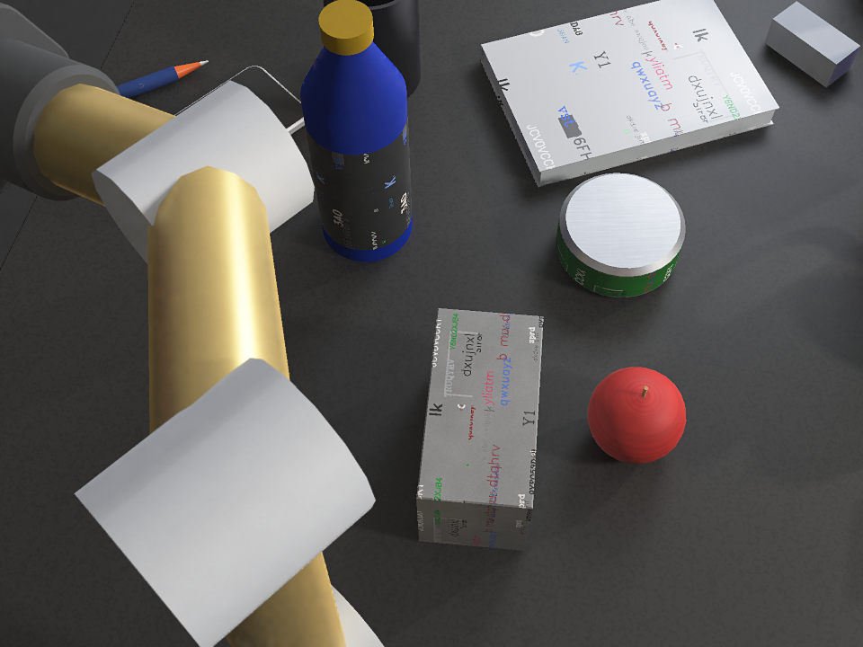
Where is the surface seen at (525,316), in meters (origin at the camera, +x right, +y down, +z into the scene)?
(0.056, -0.004, 0.668)

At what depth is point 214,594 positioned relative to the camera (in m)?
0.28

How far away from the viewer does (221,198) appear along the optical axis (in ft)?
1.23

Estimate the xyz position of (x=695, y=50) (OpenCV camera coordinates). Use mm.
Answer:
(201, -207, 846)

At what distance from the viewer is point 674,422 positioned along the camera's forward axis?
0.66m

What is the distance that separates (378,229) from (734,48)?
0.32m

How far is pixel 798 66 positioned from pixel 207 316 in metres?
0.67

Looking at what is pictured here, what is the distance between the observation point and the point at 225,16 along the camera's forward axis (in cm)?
89.4

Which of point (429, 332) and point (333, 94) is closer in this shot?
point (333, 94)

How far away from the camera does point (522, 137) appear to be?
2.679 feet

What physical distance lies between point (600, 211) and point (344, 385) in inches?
8.19

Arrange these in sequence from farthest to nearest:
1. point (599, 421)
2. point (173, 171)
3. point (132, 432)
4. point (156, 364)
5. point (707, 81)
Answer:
point (707, 81) > point (132, 432) > point (599, 421) > point (173, 171) > point (156, 364)

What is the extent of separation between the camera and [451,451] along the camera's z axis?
0.62m

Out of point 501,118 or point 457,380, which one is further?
point 501,118

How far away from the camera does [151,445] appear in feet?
0.95

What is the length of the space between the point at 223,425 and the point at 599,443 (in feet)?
1.40

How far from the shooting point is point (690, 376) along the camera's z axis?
2.395ft

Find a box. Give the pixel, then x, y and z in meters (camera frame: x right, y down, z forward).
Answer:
(480, 429), at (0.028, 0.060, 0.632)

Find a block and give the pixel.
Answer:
[812, 44]
